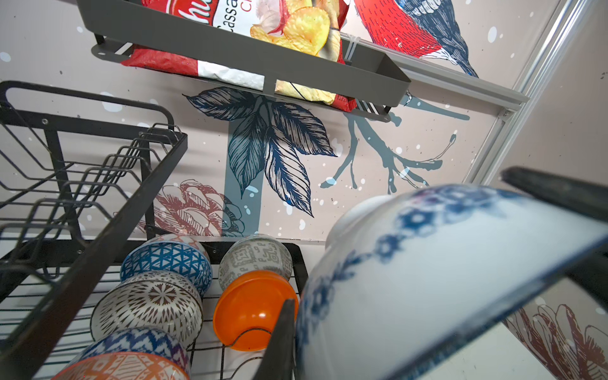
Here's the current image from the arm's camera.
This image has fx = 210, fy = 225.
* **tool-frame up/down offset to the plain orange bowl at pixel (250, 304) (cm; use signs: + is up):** -19
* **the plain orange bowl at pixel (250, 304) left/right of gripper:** left
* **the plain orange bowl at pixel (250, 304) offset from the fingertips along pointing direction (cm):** 14
